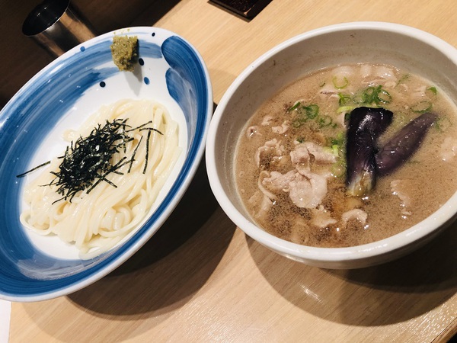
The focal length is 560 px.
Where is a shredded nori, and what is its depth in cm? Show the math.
Location: (96, 157)
Endpoints: (46, 184), (151, 122)
Apparent size = √((151 − 46)² + (184 − 122)²) = 122 px
Real size ≈ 11.4 cm
Distance from the camera = focal length × real size ÷ apparent size = 560 × 11.4 ÷ 122 = 52.3 cm
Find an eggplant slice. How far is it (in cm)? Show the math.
Location: (363, 147)
Endpoints: (355, 195), (370, 107)
Apparent size = √((370 − 355)² + (195 − 107)²) = 89 px
Real size ≈ 6.2 cm
Distance from the camera = focal length × real size ÷ apparent size = 560 × 6.2 ÷ 89 = 39.0 cm
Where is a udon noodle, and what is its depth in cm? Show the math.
Location: (113, 196)
Endpoints: (41, 234), (170, 120)
Apparent size = √((170 − 41)² + (234 − 120)²) = 172 px
Real size ≈ 15.7 cm
Distance from the camera = focal length × real size ÷ apparent size = 560 × 15.7 ÷ 172 = 51.1 cm
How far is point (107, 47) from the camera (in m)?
0.570
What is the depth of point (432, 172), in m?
0.374
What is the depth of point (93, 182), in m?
0.523
